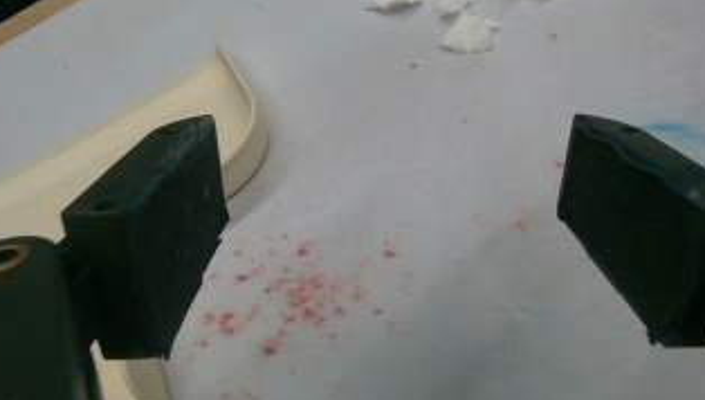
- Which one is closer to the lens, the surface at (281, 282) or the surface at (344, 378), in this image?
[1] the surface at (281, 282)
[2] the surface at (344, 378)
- 2
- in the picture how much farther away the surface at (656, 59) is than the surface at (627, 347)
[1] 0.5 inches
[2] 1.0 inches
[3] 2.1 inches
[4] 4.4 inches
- 3
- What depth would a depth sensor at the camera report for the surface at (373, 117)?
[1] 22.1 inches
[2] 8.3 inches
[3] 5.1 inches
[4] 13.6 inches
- 2
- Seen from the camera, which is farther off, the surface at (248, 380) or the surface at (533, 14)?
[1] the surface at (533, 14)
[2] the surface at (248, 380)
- 1
